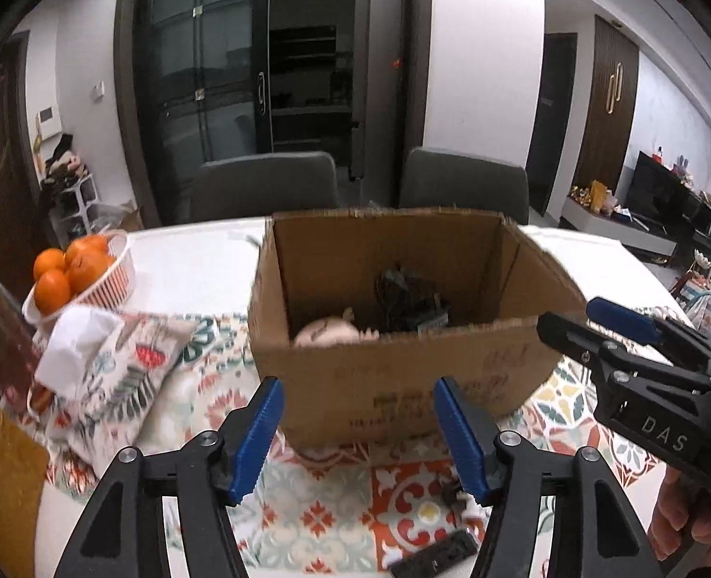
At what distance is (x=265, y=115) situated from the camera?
118.5 cm

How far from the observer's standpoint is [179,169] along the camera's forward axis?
133.2cm

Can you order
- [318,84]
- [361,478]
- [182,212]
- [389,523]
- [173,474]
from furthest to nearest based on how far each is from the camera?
1. [318,84]
2. [182,212]
3. [361,478]
4. [389,523]
5. [173,474]

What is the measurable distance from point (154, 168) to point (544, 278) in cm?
182.0

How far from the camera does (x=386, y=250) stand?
276mm

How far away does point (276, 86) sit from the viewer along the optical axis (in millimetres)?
2601

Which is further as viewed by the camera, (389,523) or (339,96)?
(339,96)

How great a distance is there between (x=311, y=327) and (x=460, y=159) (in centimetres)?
66.3

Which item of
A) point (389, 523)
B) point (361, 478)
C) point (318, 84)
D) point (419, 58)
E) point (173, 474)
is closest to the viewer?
point (173, 474)

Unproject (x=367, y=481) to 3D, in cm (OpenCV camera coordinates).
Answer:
(1.0, 16.1, 20.9)

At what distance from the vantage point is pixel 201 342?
12.77 inches

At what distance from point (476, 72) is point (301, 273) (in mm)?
1352

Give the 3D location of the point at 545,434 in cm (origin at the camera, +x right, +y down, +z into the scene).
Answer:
(19.8, 14.7, 23.0)

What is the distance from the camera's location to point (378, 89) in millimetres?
1247

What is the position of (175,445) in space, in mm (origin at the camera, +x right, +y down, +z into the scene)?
(-177, 150, 218)

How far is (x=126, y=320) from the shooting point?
25.9 cm

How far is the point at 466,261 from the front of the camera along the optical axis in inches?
11.70

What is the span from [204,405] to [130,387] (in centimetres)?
8.3

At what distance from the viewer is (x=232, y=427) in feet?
0.258

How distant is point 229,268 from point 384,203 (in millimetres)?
1366

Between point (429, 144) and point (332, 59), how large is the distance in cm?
225.4

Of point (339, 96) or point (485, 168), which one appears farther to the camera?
point (339, 96)
